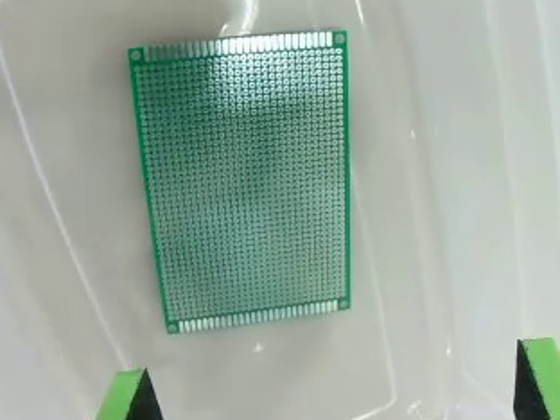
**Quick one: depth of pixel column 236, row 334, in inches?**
11.1 in

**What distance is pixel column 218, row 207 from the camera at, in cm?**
25.5 cm

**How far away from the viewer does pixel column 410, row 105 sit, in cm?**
25.8 cm

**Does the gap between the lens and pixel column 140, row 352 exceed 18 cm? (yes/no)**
Yes

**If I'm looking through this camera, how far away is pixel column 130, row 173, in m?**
0.245 m

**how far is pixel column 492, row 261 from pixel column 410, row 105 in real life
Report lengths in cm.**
7.1 cm

